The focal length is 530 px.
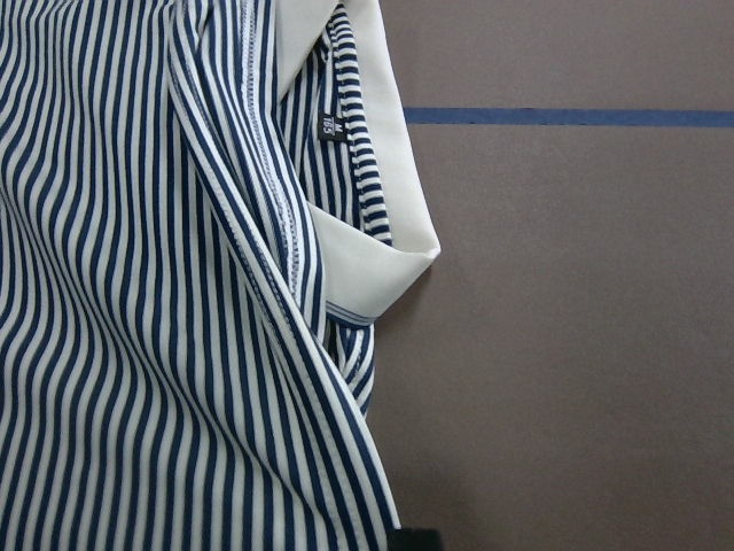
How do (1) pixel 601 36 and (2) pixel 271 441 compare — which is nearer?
(2) pixel 271 441

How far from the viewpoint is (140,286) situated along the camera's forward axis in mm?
217

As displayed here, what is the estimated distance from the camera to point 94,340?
21.6cm

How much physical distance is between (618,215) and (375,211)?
114 millimetres

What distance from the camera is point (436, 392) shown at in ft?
0.71

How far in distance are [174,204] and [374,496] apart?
146mm

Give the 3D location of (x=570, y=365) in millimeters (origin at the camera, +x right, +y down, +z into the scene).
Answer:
(84, 38, 221)

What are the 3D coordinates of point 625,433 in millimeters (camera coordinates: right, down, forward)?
(102, 63, 210)

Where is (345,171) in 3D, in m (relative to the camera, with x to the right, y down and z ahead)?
(-0.011, -0.048, 0.247)

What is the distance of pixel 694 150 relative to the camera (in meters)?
0.26

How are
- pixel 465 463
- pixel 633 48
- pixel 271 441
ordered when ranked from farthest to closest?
pixel 633 48 > pixel 465 463 > pixel 271 441

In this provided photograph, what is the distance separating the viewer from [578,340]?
225mm

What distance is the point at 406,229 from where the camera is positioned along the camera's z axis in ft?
0.78

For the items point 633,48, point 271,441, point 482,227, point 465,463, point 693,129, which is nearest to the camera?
point 271,441

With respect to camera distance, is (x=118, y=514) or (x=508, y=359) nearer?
(x=118, y=514)

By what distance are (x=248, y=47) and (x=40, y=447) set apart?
7.87 inches

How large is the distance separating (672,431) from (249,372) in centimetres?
16.8

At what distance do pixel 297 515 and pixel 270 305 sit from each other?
72 millimetres

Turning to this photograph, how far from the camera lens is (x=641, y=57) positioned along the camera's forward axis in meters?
0.28

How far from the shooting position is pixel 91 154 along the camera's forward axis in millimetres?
248

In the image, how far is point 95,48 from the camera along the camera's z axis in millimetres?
273

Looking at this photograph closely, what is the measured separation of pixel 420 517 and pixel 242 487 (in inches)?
2.63
